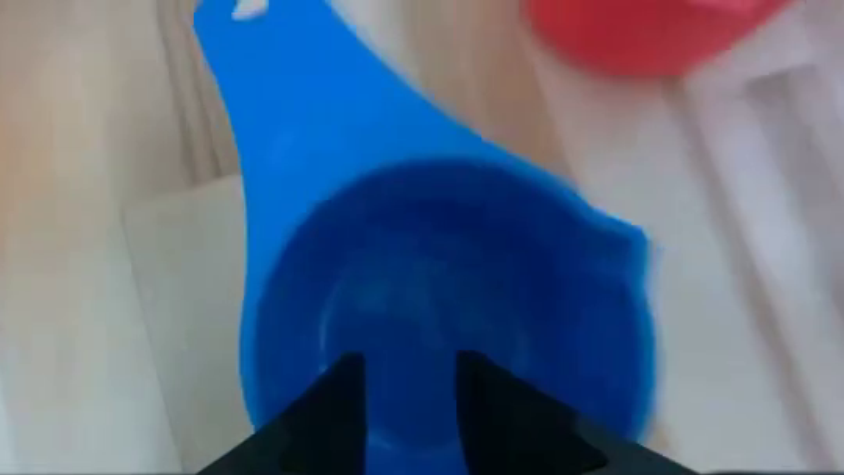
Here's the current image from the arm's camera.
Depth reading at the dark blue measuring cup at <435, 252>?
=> 134 mm.
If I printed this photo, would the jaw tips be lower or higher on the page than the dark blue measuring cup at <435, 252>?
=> Lower.
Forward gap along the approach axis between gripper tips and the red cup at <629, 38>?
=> 58 mm.
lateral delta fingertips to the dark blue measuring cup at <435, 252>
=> Right by 9 mm.
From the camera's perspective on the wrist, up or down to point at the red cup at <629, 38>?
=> Up.
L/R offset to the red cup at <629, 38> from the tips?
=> Right by 64 mm.
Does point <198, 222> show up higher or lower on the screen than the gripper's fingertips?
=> Higher.
